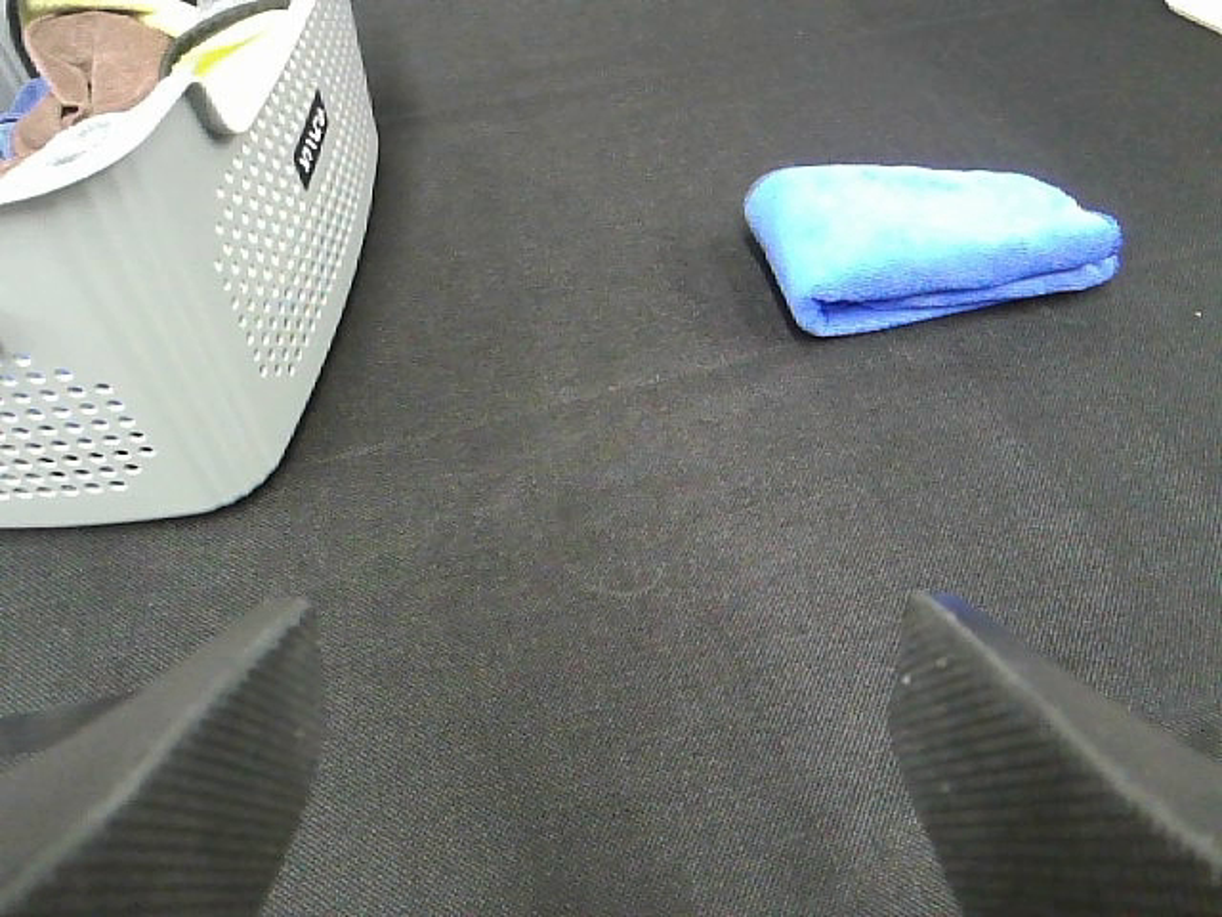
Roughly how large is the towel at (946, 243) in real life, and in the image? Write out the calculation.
Physical size ~ 17.9 cm
Edges: (765, 253), (1119, 235)
Apparent size = sqrt((1119 - 765)**2 + (253 - 235)**2) = 354 px
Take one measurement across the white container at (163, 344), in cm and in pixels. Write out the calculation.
Physical size ~ 18.7 cm
Edges: (189, 77), (189, 512)
Apparent size = 512 - 77 = 435 px
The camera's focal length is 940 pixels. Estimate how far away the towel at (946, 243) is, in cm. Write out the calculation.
Distance = focal length * physical size / apparent size = 940 * 17.9 / 354 = 47.5 cm
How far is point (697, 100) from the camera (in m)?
0.657
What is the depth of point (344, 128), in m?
0.520
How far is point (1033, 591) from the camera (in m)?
0.401
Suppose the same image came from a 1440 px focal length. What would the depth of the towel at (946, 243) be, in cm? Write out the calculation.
Distance = focal length * physical size / apparent size = 1440 * 17.9 / 354 = 72.8 cm
